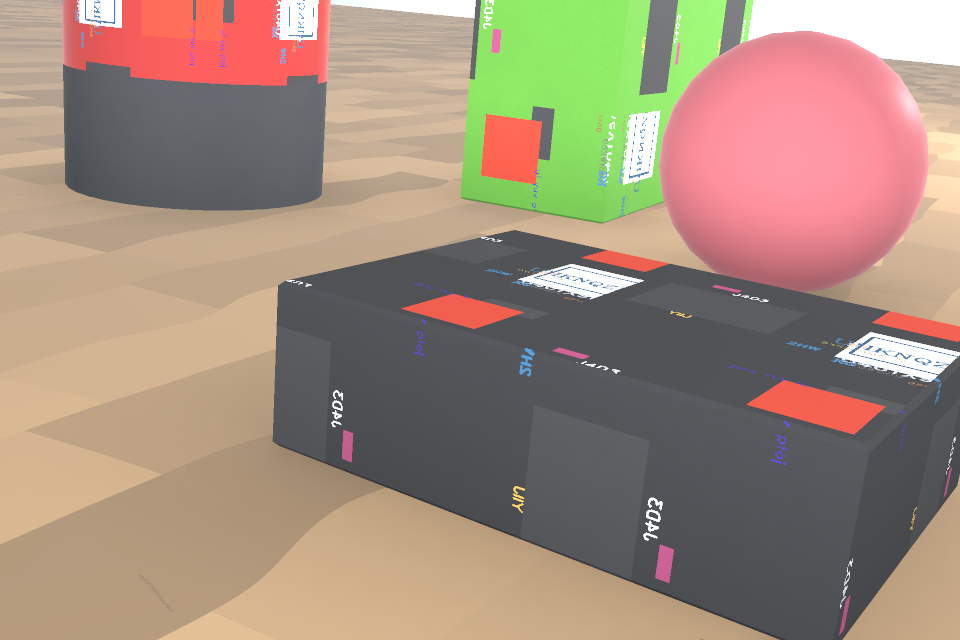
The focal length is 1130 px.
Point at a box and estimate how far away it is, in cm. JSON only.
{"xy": [634, 417], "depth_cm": 14.5}
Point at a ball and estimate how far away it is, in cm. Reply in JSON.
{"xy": [794, 161], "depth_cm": 27.6}
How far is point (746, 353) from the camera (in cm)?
16.0
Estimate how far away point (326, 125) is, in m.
0.597
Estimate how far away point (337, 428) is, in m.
0.175
